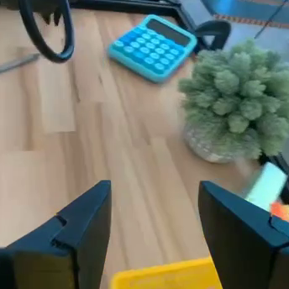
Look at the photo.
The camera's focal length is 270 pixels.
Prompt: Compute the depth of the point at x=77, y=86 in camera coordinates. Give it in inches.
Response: It's 15.9 in away.

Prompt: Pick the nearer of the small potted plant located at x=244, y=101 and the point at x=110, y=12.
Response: Pretty sure it's the small potted plant located at x=244, y=101.

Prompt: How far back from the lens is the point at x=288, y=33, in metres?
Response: 2.738 m.

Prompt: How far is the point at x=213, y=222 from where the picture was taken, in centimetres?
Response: Looks like 9.2 cm.

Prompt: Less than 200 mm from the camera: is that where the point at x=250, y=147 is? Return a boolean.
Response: false

